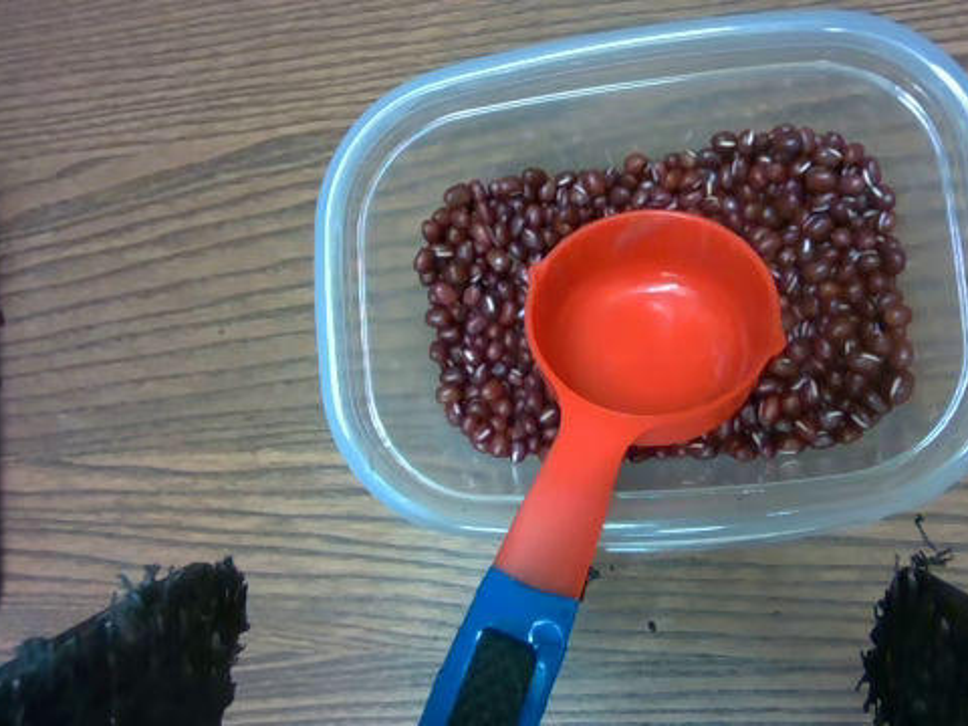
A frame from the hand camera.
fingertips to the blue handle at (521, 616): 4.3 cm
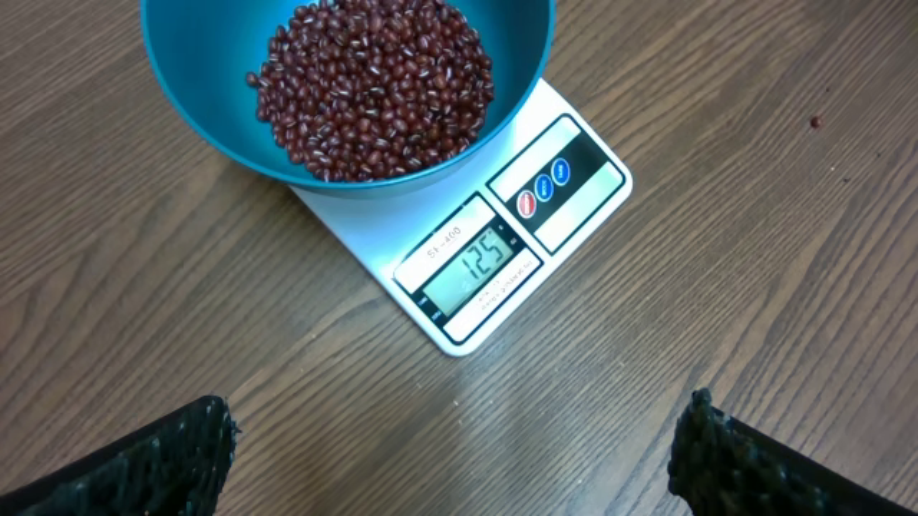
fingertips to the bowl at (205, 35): 21.7 cm
